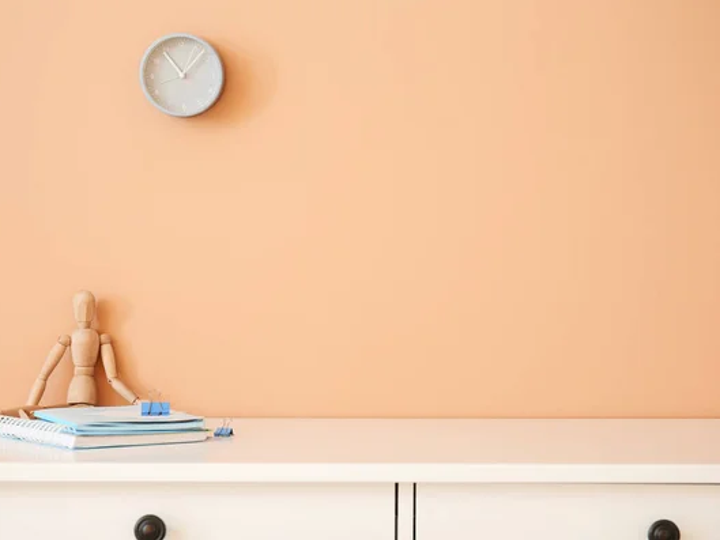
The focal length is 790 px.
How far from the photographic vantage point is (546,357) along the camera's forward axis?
1678 mm

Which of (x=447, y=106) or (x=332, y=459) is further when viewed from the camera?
(x=447, y=106)

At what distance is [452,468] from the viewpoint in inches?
43.0

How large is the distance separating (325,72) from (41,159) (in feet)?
2.10

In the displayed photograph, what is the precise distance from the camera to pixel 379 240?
169 cm

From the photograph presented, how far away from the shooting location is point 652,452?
3.95ft

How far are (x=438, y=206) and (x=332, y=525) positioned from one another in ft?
2.60

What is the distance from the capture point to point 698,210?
5.57ft

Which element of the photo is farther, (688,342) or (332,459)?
(688,342)

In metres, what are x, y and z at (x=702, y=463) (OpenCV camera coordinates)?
(0.48, 0.27, 1.11)

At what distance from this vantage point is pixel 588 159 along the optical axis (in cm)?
170

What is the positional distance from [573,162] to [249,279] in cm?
74

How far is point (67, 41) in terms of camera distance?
1.70 m

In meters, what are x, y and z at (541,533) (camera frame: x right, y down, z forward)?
(0.26, 0.37, 1.12)

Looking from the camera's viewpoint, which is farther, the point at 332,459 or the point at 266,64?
the point at 266,64

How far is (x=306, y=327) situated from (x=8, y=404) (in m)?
0.66

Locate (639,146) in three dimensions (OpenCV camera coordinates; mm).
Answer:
(599, -266, 1703)

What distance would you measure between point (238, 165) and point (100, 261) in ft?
1.19

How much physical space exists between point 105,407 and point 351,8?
981mm

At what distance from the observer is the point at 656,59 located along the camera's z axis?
171 cm

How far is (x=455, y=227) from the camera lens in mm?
1692
